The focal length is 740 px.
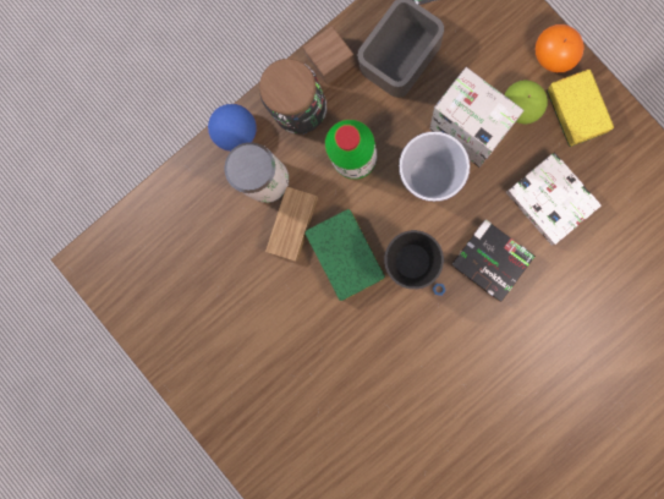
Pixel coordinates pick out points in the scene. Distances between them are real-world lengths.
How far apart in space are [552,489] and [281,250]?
19.54 inches

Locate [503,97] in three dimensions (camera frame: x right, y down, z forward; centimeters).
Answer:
(21.1, -18.8, 89.4)

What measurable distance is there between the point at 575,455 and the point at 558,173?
0.39 m

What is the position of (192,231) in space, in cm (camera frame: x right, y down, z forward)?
(-20.0, -2.6, 106.8)

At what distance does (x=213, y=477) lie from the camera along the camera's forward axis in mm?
1774

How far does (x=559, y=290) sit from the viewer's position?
1.02m

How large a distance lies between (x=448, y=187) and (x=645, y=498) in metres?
0.50

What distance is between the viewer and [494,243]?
3.293 feet

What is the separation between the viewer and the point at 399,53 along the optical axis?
1.05 metres

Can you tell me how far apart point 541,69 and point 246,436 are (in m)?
0.67

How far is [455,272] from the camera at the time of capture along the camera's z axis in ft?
3.39

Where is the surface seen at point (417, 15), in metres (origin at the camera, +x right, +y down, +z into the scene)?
(0.119, -0.326, 1.008)

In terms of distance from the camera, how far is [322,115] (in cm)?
103.0

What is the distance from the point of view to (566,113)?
0.99m

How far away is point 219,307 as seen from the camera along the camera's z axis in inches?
41.74

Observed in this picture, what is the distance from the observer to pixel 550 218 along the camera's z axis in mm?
994
